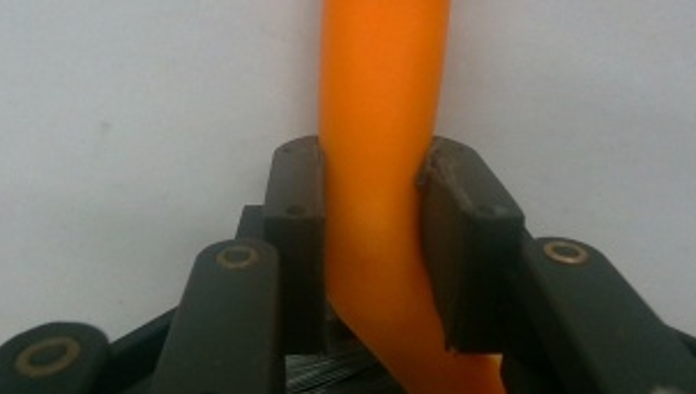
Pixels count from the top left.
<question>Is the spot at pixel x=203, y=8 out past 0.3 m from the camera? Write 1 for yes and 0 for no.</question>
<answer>0</answer>
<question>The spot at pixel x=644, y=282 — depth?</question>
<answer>0.111 m</answer>
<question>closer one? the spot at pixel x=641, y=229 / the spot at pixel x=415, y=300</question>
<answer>The spot at pixel x=415, y=300</answer>
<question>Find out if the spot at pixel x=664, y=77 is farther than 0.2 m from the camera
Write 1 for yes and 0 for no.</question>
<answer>0</answer>
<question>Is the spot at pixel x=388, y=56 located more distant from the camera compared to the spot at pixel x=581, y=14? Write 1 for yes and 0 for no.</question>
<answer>0</answer>
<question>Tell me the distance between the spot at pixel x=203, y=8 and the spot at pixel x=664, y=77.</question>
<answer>0.107 m</answer>
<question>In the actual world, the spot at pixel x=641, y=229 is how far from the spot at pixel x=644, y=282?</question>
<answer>0.012 m</answer>
